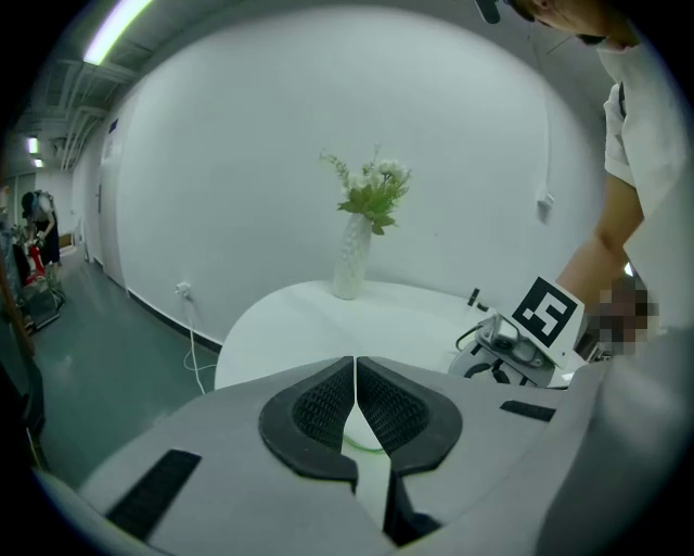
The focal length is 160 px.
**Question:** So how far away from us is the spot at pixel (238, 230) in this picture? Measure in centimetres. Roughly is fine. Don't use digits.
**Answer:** sixty centimetres

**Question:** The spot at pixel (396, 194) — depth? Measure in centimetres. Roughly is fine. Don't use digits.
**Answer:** thirty-one centimetres

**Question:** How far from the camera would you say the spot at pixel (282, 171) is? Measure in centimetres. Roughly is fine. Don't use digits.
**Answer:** fifty-two centimetres

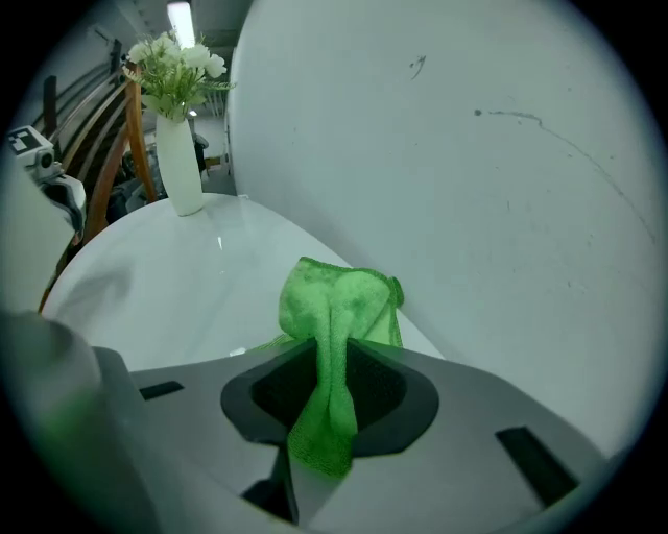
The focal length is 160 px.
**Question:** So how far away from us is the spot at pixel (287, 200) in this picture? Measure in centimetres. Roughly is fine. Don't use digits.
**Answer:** thirty-one centimetres

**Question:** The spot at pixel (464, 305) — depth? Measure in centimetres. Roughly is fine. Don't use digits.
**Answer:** ten centimetres

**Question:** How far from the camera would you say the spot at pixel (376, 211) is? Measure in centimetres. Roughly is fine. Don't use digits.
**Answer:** fifteen centimetres

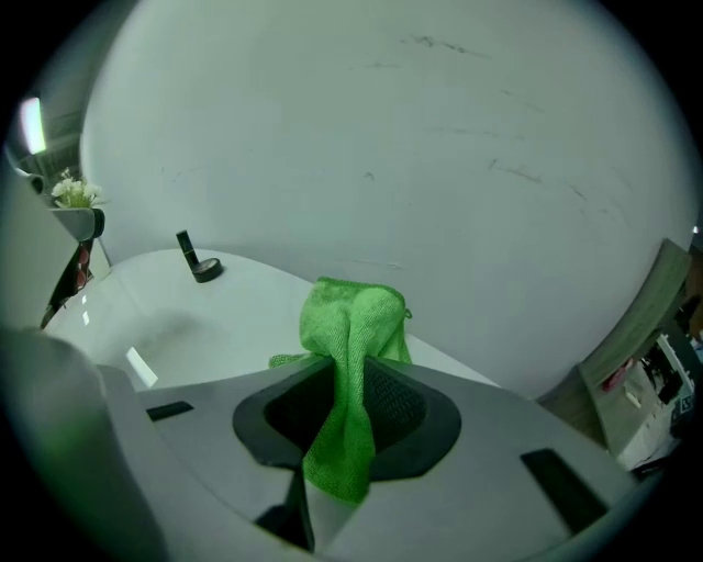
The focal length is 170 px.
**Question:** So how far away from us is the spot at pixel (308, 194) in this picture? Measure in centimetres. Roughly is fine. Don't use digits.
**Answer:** twenty-two centimetres

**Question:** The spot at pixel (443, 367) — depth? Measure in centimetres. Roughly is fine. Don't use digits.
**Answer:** twelve centimetres

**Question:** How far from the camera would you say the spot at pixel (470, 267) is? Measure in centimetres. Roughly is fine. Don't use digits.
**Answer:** twenty-two centimetres

